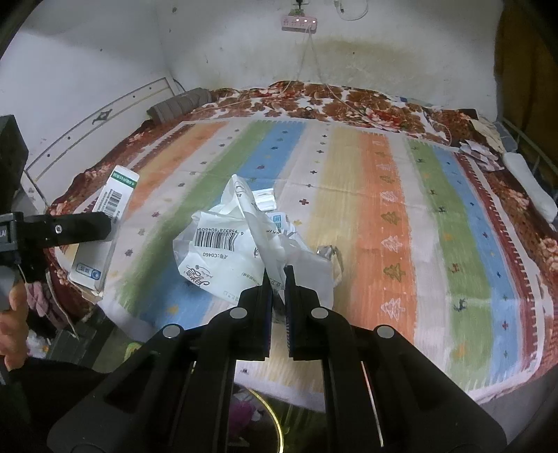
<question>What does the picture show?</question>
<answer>A black gripper is in front of a crumpled white plastic package with a barcode, above a bed with a striped, multicoloured cover.</answer>
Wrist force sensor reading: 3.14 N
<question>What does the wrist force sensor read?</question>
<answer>The wrist force sensor reads 3.14 N.</answer>
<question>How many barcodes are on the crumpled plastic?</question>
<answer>One</answer>
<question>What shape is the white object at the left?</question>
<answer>A long rectangle with rounded corners</answer>
<question>Does the white plastic bag at 223,251 fall at a range of less than 340 mm from the camera?</question>
<answer>yes</answer>
